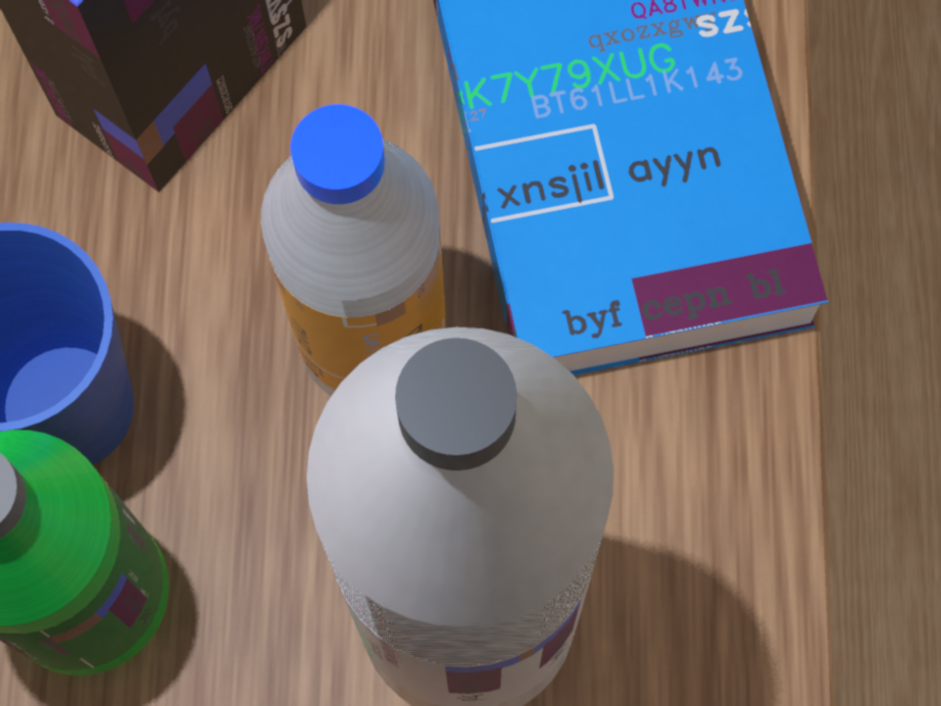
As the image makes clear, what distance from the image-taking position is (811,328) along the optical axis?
2.573 feet

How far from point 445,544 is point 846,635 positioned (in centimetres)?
117.2

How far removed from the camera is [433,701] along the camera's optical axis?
0.690 meters

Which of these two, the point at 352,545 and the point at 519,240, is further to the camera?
the point at 519,240

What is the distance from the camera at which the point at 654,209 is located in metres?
0.766

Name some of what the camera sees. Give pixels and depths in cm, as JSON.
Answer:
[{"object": "cup", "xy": [60, 344], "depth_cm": 77.7}]

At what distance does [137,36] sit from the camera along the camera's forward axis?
0.697m

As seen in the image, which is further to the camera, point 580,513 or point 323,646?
point 323,646

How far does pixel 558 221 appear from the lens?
76.5cm

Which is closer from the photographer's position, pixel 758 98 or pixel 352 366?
pixel 352 366

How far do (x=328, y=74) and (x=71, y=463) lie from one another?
0.260 meters

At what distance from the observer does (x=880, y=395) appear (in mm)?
1662

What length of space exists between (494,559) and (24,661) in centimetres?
31.8

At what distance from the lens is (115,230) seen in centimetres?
80.0

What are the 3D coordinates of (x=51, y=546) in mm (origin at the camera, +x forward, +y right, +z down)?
(613, -139, 64)

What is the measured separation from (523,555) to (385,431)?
5.3 centimetres

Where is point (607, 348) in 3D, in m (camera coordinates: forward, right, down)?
(0.759, 0.056, -0.002)

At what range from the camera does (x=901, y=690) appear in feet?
5.189
